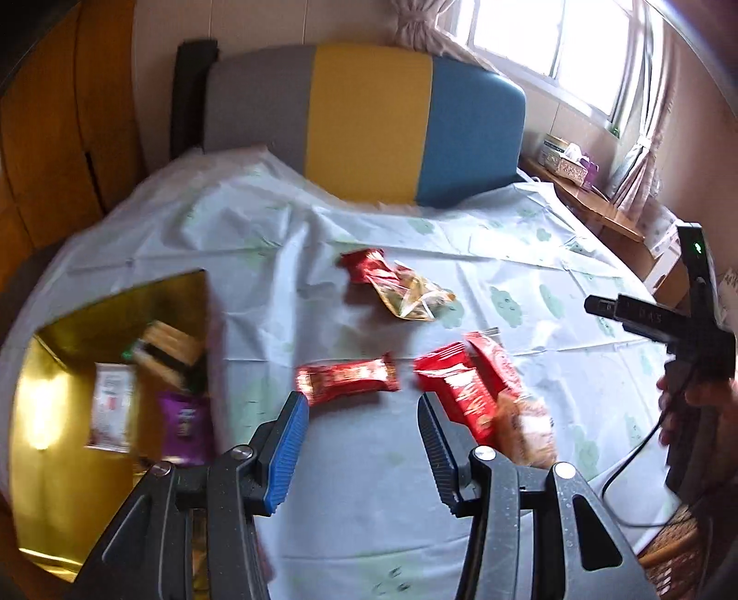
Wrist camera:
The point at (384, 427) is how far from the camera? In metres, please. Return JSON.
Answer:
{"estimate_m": 0.216}
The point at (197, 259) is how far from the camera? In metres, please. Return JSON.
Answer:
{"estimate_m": 0.322}
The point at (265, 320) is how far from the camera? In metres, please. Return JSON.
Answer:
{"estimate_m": 0.268}
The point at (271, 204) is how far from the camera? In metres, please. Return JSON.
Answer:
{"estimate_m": 0.428}
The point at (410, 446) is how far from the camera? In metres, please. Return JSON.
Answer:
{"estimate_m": 0.208}
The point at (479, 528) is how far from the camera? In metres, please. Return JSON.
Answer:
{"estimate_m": 0.048}
